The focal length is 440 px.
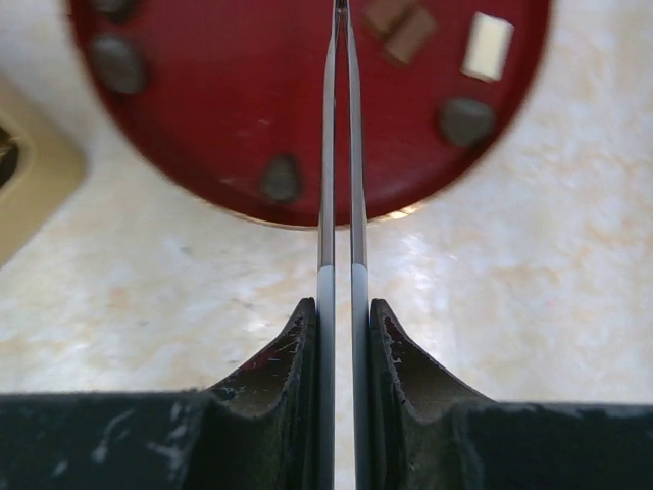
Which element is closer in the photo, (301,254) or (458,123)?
(458,123)

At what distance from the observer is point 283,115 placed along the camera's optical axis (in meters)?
0.297

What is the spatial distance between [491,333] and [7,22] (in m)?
0.383

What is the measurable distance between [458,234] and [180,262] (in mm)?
194

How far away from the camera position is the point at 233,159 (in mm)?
298

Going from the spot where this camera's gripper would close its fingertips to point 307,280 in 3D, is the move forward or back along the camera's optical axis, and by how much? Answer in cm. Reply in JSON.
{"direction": "forward", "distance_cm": 16.0}

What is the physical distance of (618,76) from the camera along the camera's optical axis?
30.0 cm

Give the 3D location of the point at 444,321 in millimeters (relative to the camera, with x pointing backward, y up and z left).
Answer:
(-312, -55, -85)

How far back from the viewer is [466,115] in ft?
0.908

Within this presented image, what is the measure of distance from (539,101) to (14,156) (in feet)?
1.131

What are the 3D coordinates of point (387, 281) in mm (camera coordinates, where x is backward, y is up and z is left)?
(-310, -25, -43)

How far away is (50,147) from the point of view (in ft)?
0.858

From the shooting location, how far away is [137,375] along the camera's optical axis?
12.34 inches

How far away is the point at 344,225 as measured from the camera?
0.289 metres

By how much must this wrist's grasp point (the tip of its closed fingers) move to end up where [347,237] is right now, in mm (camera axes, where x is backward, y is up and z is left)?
(-158, 27, -7)

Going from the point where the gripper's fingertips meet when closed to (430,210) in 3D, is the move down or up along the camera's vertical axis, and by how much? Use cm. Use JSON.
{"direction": "up", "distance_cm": 4.6}

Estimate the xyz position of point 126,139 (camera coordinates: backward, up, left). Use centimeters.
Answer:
(-27.3, 6.3, 12.0)

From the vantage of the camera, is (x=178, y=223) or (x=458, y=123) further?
(x=178, y=223)

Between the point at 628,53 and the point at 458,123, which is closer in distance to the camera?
the point at 458,123

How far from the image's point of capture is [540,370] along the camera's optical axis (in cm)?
31.5

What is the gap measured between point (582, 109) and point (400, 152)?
0.137 m

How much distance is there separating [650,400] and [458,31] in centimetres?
31.1

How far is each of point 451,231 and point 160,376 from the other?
227 millimetres

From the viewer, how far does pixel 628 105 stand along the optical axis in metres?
0.301

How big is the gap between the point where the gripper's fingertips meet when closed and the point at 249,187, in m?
0.172
